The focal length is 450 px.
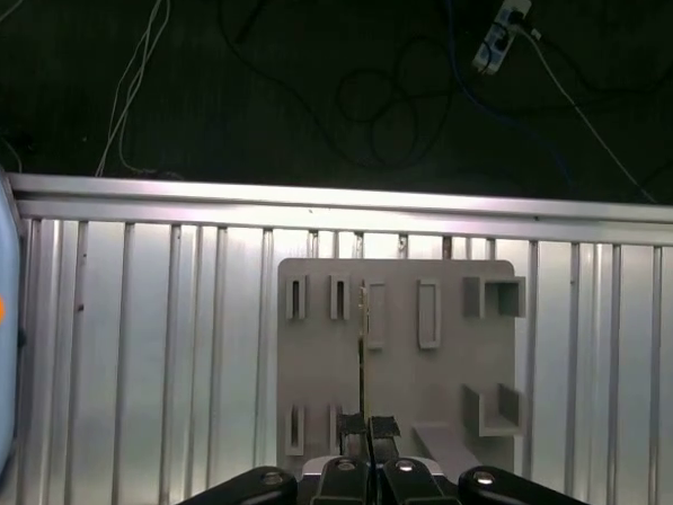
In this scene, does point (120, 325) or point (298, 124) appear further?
point (298, 124)

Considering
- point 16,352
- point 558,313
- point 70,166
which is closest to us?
point 16,352

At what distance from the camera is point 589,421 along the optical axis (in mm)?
397

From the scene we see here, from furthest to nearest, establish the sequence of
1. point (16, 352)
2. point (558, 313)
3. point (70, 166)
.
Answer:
1. point (70, 166)
2. point (558, 313)
3. point (16, 352)

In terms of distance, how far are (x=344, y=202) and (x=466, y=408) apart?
0.680 feet

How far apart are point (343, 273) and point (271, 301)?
0.068 meters

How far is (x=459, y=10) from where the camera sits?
127.8cm

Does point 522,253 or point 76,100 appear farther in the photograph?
point 76,100

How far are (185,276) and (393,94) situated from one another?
3.376ft

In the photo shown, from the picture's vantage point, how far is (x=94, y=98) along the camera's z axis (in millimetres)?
1223

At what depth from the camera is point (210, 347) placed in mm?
385

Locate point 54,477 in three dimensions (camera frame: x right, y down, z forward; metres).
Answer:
(-0.240, 0.192, 0.372)

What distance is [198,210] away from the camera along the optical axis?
39.2 cm

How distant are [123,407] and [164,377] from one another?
4.3cm

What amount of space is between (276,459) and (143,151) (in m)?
1.063

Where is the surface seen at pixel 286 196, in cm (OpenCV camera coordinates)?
(-4.3, -4.9, 39.5)

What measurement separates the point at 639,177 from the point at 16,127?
175.0 cm

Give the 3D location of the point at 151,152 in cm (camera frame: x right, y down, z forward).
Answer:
(-50.2, -27.1, 121.6)

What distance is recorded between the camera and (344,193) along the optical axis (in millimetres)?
398

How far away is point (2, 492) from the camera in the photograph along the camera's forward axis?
1.209ft

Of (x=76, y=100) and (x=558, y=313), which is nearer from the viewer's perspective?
(x=558, y=313)

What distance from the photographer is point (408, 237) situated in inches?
15.72

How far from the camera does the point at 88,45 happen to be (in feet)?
4.048
